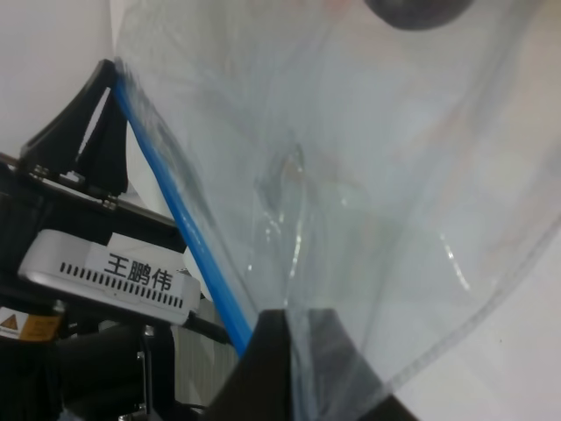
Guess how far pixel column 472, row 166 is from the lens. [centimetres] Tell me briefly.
The estimated depth of pixel column 472, row 166 from the camera is 22.1 centimetres.
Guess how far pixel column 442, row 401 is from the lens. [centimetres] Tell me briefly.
The estimated depth of pixel column 442, row 401 from the camera is 24.5 centimetres.
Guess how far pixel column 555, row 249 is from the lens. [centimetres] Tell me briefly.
The estimated depth of pixel column 555, row 249 from the camera is 19.2 centimetres.
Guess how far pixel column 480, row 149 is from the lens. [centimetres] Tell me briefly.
The estimated depth of pixel column 480, row 149 from the camera is 21.7 centimetres.
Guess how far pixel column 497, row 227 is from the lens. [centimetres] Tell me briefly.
The estimated depth of pixel column 497, row 227 from the camera is 21.5 centimetres.
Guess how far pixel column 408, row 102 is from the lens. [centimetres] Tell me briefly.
The estimated depth of pixel column 408, row 102 from the camera is 24.4 centimetres.
